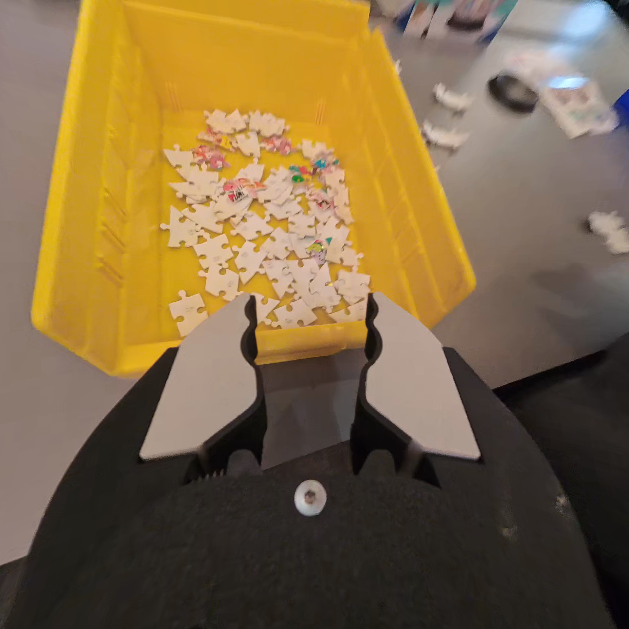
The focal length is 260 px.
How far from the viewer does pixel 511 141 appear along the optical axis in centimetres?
39.1

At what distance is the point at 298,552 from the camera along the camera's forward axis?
0.139 feet

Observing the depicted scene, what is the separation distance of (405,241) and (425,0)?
472 millimetres

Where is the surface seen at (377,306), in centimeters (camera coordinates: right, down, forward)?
(2.7, -0.3, 11.3)

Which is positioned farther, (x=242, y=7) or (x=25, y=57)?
(x=25, y=57)

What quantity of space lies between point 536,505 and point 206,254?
24.2cm

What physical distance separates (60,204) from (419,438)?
0.561 ft

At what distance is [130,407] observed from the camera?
0.070m

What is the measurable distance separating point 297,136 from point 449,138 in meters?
0.211

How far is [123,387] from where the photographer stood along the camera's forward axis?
0.190 metres

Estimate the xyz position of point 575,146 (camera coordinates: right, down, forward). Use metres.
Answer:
(0.416, -0.267, 0.421)

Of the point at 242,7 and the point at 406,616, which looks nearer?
the point at 406,616

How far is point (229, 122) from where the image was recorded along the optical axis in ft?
0.928

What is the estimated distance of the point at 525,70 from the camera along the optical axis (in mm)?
474

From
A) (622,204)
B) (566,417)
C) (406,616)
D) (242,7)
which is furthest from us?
(622,204)

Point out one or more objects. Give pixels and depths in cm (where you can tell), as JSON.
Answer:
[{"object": "box", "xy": [449, 13], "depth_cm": 42.4}, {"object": "black ring", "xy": [514, 91]}, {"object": "yellow bin", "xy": [102, 204], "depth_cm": 15.1}, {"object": "leaflet", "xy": [578, 105], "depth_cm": 46.7}]

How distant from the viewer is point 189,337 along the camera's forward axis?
0.095 metres

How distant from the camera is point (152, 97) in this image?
25.0 cm
